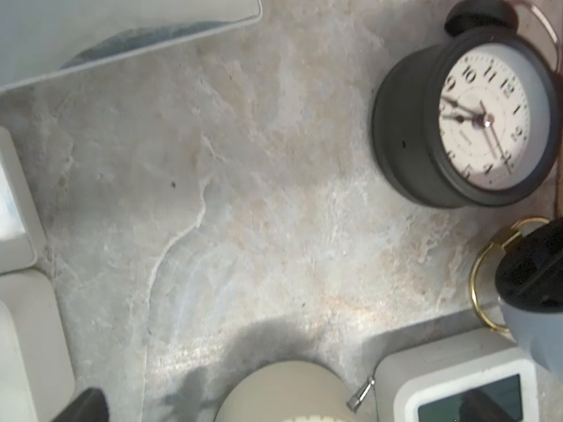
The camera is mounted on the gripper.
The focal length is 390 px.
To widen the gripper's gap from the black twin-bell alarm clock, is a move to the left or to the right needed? Left.
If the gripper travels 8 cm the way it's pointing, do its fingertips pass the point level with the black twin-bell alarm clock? No.
